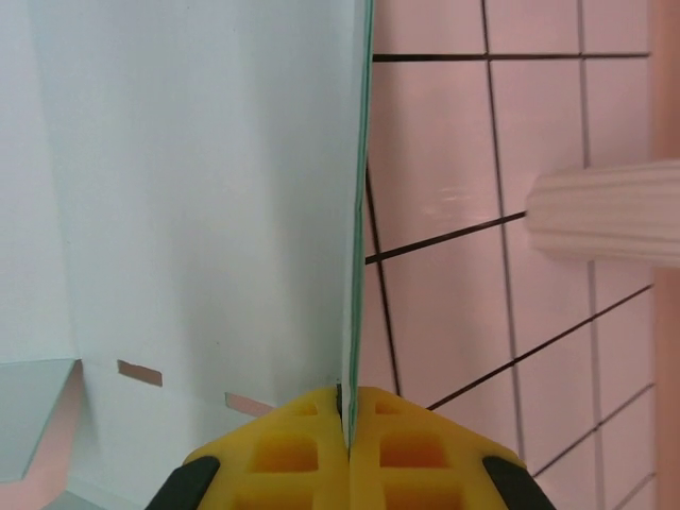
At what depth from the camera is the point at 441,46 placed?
9.08 inches

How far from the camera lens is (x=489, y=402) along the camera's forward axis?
0.918 ft

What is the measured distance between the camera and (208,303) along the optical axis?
0.402 feet

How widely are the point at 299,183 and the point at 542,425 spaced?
0.982ft

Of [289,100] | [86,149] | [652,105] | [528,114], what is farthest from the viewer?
[652,105]

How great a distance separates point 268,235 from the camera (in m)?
0.115

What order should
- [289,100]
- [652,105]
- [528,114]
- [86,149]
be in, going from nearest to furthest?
[289,100] < [86,149] < [528,114] < [652,105]

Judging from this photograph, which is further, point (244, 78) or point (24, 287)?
point (24, 287)

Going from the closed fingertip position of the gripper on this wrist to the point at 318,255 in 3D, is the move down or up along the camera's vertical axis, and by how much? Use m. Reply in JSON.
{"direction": "up", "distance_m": 0.035}

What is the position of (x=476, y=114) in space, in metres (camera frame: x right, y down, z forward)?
(0.082, -0.087, 0.249)

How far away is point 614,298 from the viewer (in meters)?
0.352

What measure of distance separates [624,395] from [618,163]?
208 millimetres

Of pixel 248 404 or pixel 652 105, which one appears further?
pixel 652 105

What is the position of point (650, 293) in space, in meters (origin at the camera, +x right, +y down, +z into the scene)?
(0.288, 0.032, 0.385)

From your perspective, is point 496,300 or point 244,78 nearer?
point 244,78

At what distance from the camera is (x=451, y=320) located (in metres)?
0.254

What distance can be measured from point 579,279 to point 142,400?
0.312 metres

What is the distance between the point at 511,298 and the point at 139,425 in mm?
234

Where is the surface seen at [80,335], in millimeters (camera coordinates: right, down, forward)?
(-87, 25, 140)

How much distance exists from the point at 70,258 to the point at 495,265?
0.231 metres

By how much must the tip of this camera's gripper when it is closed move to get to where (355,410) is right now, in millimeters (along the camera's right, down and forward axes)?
(1, -8, -21)

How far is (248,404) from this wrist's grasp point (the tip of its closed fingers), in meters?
0.042

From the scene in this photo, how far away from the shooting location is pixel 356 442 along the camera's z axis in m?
0.067

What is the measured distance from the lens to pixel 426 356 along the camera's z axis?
246 mm

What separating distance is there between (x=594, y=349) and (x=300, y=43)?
34.8cm

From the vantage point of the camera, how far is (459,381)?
0.263 m

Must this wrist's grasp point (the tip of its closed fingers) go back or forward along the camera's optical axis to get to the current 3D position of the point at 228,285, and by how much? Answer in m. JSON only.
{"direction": "forward", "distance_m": 0.027}
